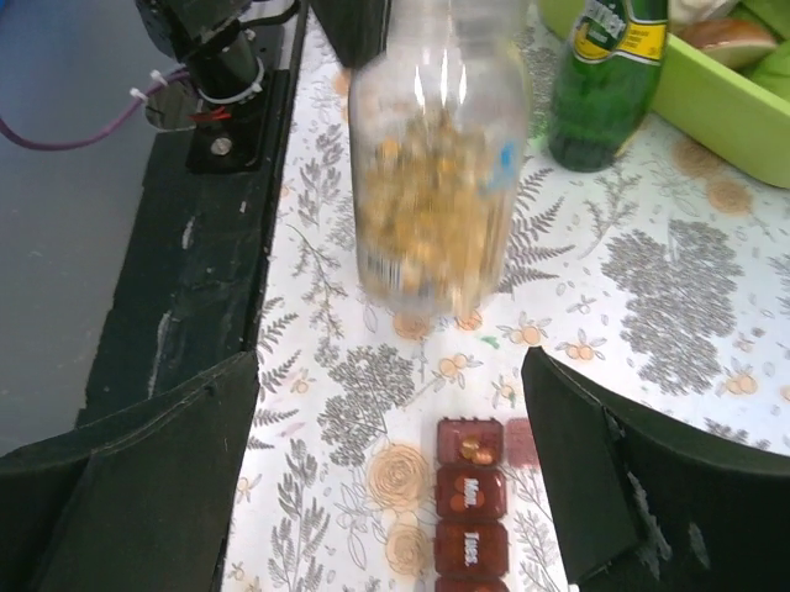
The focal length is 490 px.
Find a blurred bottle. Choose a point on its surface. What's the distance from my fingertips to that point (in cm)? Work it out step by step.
Where the fingertips would meet: at (390, 363), depth ≈ 14.9 cm
Blurred bottle: at (435, 185), depth ≈ 12.5 cm
Forward = object depth - fingertip depth = 12.5 - 14.9 = -2.4 cm
Right of the fingertips ≈ 1.2 cm
Down from the fingertips ≈ -4.9 cm
Total distance = sqrt(forward^2 + right^2 + down^2) = sqrt((-2.4)^2 + 1.2^2 + (-4.9)^2) = 5.6 cm
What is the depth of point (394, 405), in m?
0.32
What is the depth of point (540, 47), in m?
0.44
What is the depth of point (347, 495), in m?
0.30
